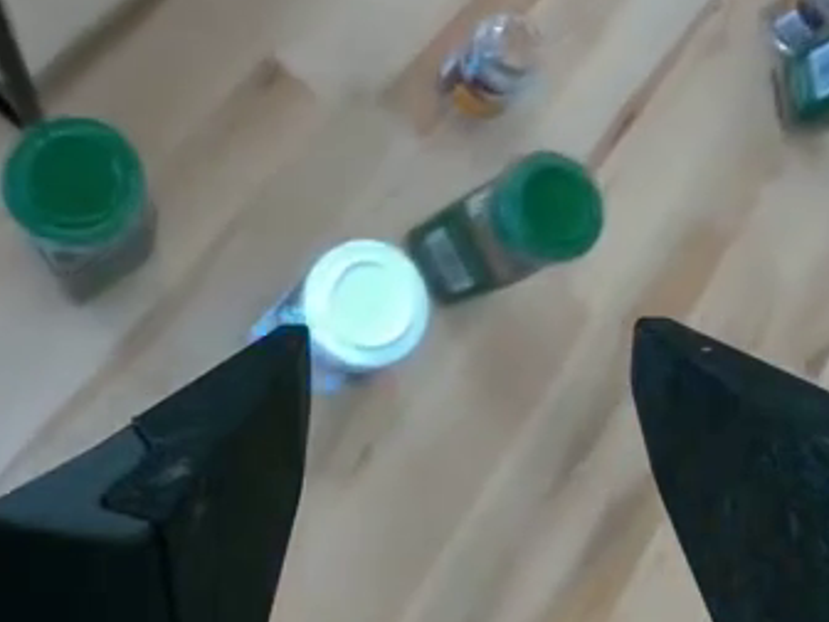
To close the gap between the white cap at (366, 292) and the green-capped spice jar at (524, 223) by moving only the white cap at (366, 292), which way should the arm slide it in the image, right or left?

Right.

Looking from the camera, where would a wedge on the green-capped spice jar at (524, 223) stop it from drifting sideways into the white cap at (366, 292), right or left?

Left.

